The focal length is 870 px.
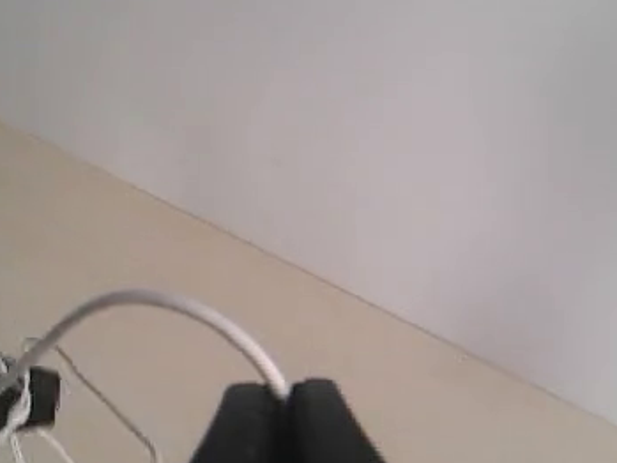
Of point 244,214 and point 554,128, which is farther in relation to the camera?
point 244,214

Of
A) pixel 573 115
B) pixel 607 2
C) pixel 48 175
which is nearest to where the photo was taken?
pixel 607 2

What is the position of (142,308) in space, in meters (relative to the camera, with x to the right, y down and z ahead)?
(-0.165, 0.077, 0.863)

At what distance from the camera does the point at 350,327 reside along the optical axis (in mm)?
864

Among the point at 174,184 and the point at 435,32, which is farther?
the point at 174,184

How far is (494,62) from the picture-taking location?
0.646 meters

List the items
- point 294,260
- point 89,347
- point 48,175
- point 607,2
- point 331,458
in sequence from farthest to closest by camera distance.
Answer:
point 48,175 > point 294,260 > point 89,347 > point 607,2 > point 331,458

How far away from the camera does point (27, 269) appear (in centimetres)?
89.2

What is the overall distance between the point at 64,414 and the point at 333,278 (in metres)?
0.297

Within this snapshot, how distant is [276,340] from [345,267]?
103 mm

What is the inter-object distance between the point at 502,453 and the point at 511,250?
0.178 meters

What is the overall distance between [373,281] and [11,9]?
488 mm

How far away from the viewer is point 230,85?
815 millimetres

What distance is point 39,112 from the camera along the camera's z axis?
3.344 feet

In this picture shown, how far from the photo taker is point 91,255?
2.997 feet

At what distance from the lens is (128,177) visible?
99.7 centimetres

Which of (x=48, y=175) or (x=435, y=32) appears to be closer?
(x=435, y=32)

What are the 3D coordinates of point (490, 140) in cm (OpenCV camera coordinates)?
(14.3, -7.2, 69.0)

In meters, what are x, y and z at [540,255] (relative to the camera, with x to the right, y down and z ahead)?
(0.191, 0.019, 0.734)

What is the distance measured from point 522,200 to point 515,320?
13.8 cm

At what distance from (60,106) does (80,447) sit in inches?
16.50

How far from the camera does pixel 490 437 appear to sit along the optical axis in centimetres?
78.3

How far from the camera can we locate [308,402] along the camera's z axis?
0.109 meters
